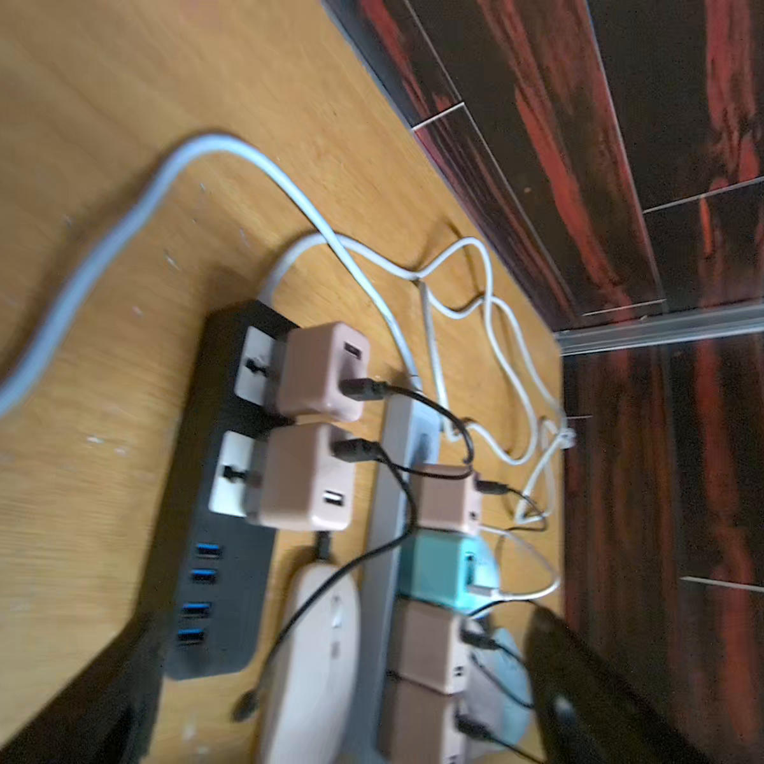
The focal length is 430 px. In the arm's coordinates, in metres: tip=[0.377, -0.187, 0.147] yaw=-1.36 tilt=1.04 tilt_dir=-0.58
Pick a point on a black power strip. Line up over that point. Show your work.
Black power strip: pixel (208, 555)
Where the gripper would land: (94, 556)
Offset right in the picture ≈ 0.035 m
Offset up in the picture ≈ -0.001 m
Picture right, in the arm's axes = (cos(yaw), sin(yaw)) = (cos(-1.36), sin(-1.36)) = (0.209, -0.978)
Picture up, in the arm's axes = (-sin(yaw), cos(yaw)) = (0.978, 0.209)
Move = offset right × picture right + offset up × picture up = 0.035 × (0.209, -0.978) + (-0.001) × (0.978, 0.209) = (0.006, -0.034) m
Target = tip + move = (0.377, -0.187) + (0.006, -0.034) = (0.383, -0.221) m
Length of the move = √(0.006² + (-0.034)²) = 0.035 m
Lined up to begin with (within 0.02 m)? 0.035 ≥ 0.02, so no
